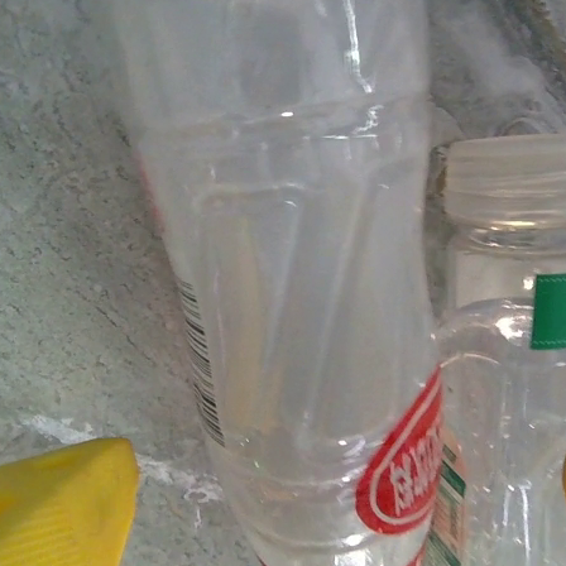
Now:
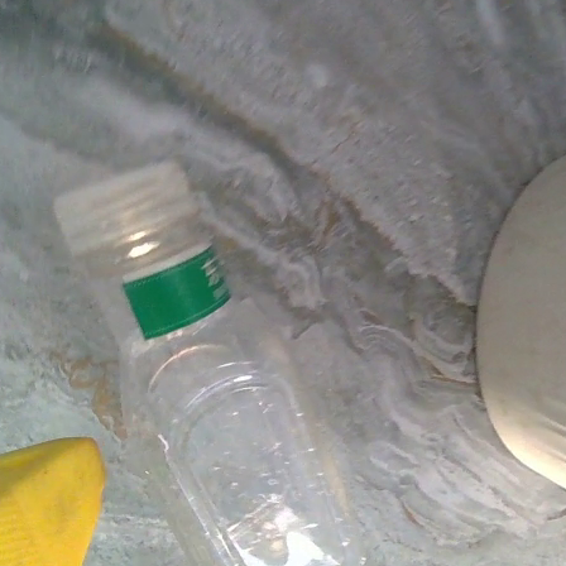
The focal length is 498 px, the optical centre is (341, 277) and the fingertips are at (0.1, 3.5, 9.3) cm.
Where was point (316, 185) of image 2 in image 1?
out of view
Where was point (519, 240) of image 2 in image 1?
out of view
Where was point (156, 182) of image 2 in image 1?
out of view
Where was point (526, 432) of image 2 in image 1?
out of view
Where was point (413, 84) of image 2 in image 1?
out of view
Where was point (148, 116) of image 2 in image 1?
[507, 69]
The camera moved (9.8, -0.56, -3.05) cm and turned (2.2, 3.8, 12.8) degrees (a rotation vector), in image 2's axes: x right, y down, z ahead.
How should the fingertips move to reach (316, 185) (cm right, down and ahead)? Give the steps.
Same point in image 1: out of view, so can't triangulate
Estimated depth ~ 22.3 cm
Right of the camera = (x - centre x) * depth / focal length = (316 - 341) * 22.3 / 498 = -1.1 cm
Down from the camera = (y - centre y) * depth / focal length = (185 - 277) * 22.3 / 498 = -4.1 cm
From the fingertips = (right, down, depth) - fingertips = (-1.1, -4.1, 22.3) - (0.1, 3.5, 9.3) = (-1.2, -7.6, 13.0) cm
Between the fingers? no
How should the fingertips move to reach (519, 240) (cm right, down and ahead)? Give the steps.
Same point in image 1: out of view, so can't triangulate
Estimated depth ~ 26.7 cm
Right of the camera = (x - centre x) * depth / focal length = (519 - 341) * 26.7 / 498 = 9.5 cm
Down from the camera = (y - centre y) * depth / focal length = (240 - 277) * 26.7 / 498 = -2.0 cm
From the fingertips = (right, down, depth) - fingertips = (9.5, -2.0, 26.7) - (0.1, 3.5, 9.3) = (9.4, -5.5, 17.4) cm
Between the fingers? no
